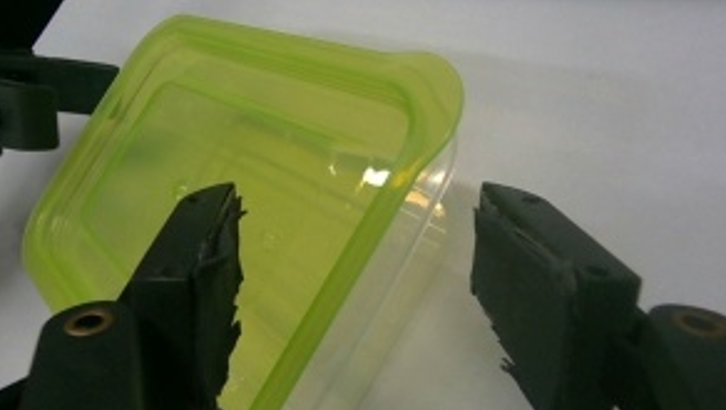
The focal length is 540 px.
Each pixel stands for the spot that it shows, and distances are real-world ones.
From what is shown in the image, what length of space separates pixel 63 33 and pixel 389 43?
0.316 metres

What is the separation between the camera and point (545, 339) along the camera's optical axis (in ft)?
0.266

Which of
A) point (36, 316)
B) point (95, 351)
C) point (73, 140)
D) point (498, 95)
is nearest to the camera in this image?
point (95, 351)

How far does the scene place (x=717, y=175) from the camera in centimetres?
13.2

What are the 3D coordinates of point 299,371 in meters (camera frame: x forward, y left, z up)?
(0.121, 0.014, -0.037)

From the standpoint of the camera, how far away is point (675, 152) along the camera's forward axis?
139mm

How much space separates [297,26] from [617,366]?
208mm

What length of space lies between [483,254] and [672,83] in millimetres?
79

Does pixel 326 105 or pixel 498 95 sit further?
pixel 326 105

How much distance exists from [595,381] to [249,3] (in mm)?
250

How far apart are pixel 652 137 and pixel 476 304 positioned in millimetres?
61

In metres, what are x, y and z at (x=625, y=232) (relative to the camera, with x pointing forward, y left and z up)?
(0.138, -0.063, -0.007)

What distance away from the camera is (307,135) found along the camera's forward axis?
0.207m

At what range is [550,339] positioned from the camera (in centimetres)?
7.9

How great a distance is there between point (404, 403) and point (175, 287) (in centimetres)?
9.8

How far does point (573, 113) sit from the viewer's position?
0.514 ft

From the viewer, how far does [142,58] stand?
0.209m

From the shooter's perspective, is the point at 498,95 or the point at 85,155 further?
the point at 85,155

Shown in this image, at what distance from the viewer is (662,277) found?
0.130m

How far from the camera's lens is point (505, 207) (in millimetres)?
96

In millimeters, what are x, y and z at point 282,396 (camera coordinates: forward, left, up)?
(120, 18, -43)

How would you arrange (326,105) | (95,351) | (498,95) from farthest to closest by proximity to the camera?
(326,105) > (498,95) > (95,351)
